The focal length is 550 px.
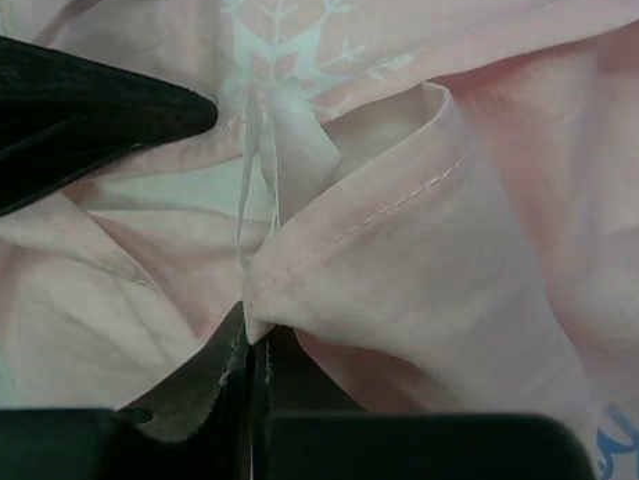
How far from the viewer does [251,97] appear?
14.8 centimetres

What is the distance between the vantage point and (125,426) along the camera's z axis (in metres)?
0.036

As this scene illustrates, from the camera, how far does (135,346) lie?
0.174 m

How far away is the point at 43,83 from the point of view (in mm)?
126

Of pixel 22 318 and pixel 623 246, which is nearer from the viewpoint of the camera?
pixel 623 246

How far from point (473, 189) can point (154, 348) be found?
108 millimetres

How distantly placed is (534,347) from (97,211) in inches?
5.09

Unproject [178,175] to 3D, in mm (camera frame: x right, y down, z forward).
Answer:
(-42, -19, 160)

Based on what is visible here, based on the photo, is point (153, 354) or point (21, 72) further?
point (153, 354)

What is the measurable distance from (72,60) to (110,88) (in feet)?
0.035

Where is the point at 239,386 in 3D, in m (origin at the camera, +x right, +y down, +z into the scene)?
(-0.013, 0.024, 0.090)

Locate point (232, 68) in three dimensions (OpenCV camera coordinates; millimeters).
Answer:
(-25, -49, 156)

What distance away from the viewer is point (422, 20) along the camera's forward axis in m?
0.139

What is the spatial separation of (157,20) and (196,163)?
0.054 meters

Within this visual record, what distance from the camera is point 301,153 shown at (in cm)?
13.2

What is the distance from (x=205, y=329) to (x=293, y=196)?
0.054 meters

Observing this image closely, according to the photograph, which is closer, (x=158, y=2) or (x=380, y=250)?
(x=380, y=250)

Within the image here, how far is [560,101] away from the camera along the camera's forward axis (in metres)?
0.131

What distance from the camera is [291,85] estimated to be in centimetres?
14.2

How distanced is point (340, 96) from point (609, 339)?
87 mm

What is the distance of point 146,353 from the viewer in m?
0.172
